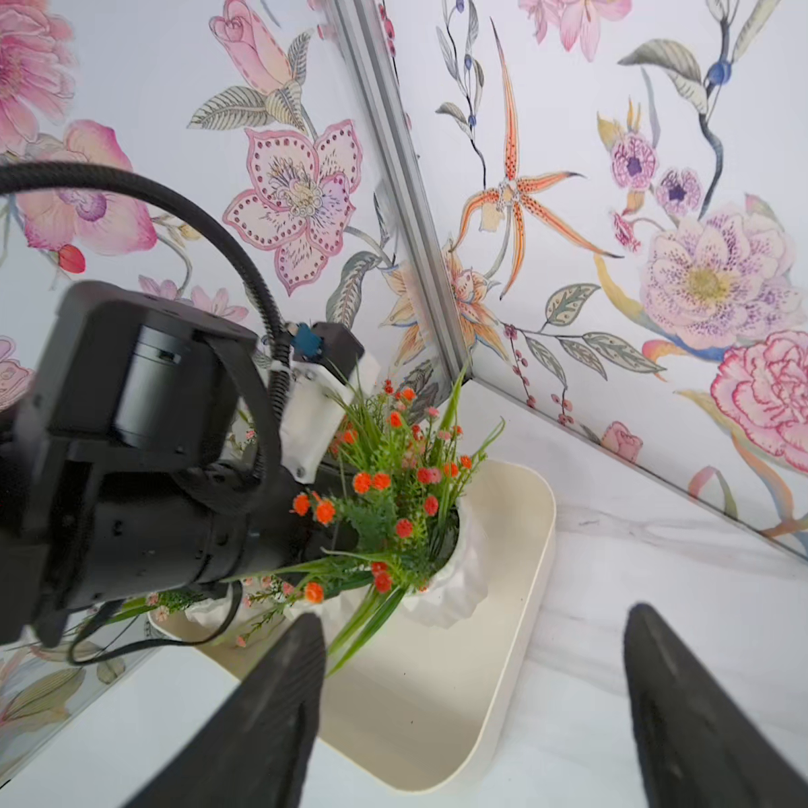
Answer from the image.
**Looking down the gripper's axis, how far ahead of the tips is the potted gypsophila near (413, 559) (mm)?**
138 millimetres from the fingertips.

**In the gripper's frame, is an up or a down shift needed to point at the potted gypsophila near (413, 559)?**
It's down.

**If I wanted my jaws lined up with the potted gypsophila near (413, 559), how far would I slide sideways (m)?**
It's 0.035 metres to the left.

